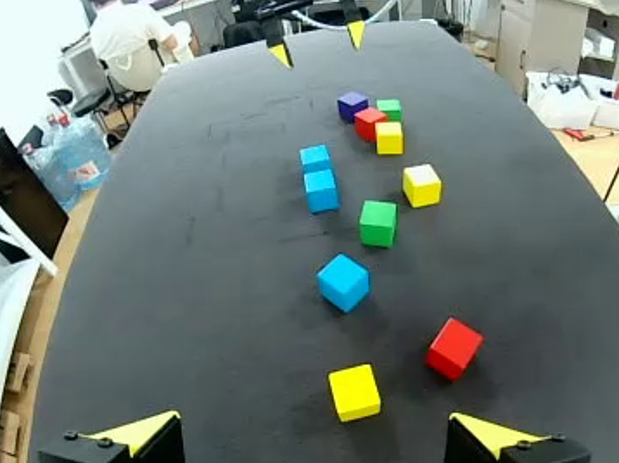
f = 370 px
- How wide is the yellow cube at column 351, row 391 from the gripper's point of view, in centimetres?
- around 3.1cm
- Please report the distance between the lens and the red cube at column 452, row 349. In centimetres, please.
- around 24.6cm
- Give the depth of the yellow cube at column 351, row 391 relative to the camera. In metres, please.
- around 0.243m
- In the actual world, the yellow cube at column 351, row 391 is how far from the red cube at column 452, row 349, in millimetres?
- around 78mm
